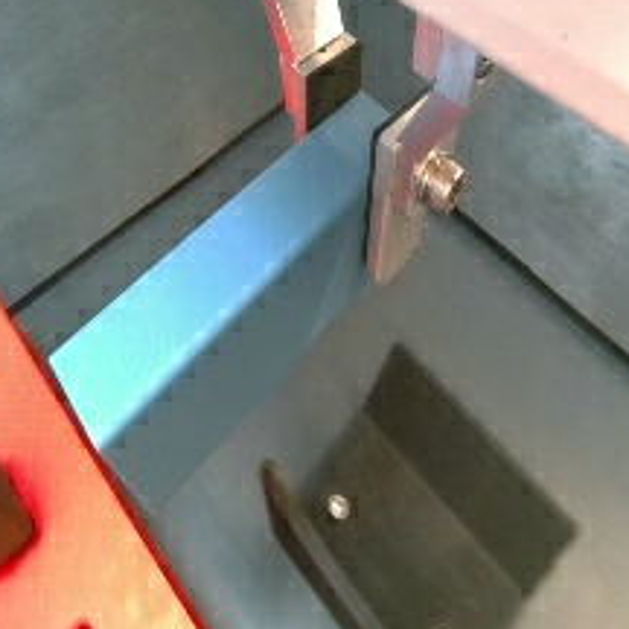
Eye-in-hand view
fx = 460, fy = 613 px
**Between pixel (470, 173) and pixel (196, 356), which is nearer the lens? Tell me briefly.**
Looks like pixel (196, 356).

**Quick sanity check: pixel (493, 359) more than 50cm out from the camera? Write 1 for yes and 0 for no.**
0

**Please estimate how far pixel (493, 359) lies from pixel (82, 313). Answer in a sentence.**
I get 28.7cm.

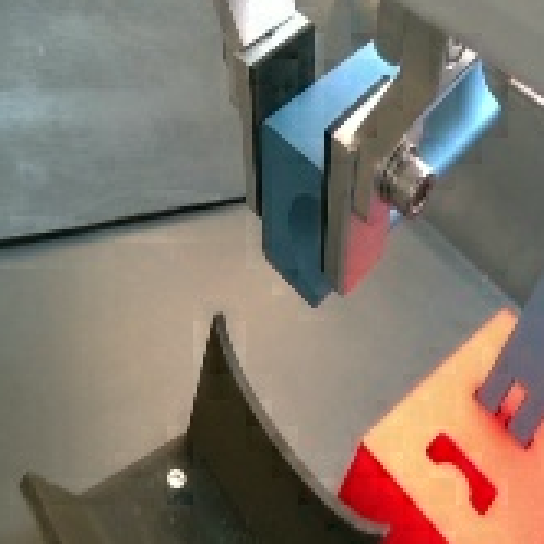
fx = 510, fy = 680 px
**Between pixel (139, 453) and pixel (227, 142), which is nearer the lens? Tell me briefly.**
Looks like pixel (139, 453).

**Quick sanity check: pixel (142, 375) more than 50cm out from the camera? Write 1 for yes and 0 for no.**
0

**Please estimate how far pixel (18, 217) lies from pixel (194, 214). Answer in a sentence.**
I get 15.2cm.

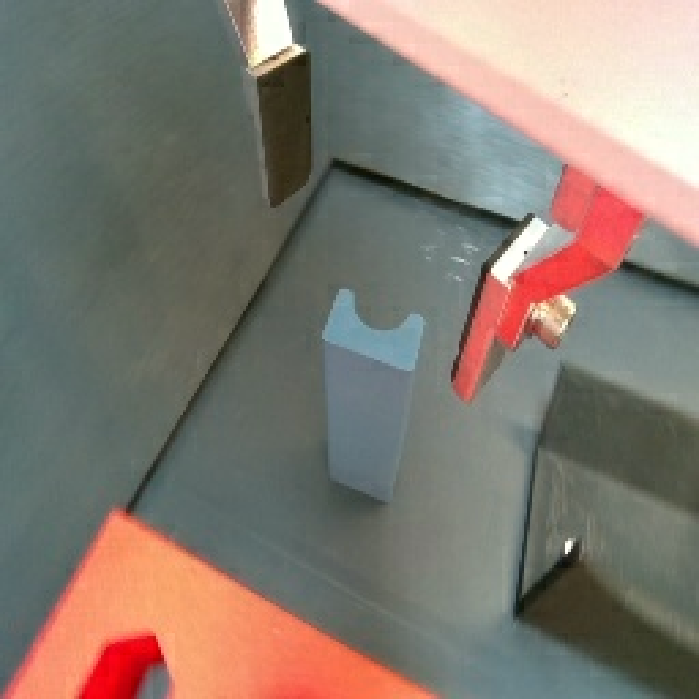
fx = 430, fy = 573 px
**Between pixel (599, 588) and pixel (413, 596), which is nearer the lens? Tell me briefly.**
Looks like pixel (599, 588).

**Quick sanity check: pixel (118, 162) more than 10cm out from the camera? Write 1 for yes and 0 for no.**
1

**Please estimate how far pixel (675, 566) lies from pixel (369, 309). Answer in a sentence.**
I get 21.0cm.

